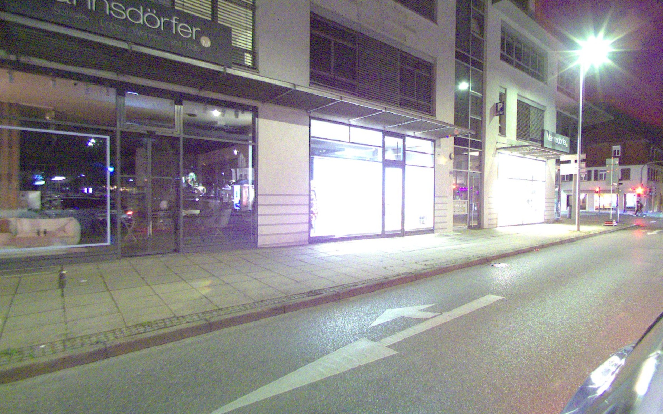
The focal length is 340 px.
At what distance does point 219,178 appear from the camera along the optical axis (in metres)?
12.9

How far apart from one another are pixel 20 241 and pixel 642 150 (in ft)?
182

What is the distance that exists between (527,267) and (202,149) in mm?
11581

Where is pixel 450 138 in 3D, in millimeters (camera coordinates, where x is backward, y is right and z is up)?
(-13975, 5017, 2550)

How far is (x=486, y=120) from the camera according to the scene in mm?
15826

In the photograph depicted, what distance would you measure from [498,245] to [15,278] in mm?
11072

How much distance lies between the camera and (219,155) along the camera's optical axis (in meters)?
13.2

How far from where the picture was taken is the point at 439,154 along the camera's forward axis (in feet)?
44.4

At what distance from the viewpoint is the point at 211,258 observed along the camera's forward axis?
23.2 feet

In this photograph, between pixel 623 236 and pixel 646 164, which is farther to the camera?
pixel 646 164

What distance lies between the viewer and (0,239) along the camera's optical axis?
690 cm

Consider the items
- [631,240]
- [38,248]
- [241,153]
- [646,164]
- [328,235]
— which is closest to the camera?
[38,248]

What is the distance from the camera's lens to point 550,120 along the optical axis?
67.1 ft

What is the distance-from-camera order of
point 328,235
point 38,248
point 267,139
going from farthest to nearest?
point 328,235 > point 267,139 > point 38,248

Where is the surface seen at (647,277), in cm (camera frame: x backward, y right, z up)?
(-662, 619, -139)

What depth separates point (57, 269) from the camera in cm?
578

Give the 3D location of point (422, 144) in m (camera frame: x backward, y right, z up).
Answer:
(-14.91, 4.17, 2.45)

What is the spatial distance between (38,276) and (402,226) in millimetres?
9958

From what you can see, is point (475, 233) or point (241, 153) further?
point (475, 233)

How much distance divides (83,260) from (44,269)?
631 mm

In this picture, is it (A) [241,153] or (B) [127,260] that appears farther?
(A) [241,153]

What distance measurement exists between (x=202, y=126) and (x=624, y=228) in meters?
22.6

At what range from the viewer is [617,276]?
678cm
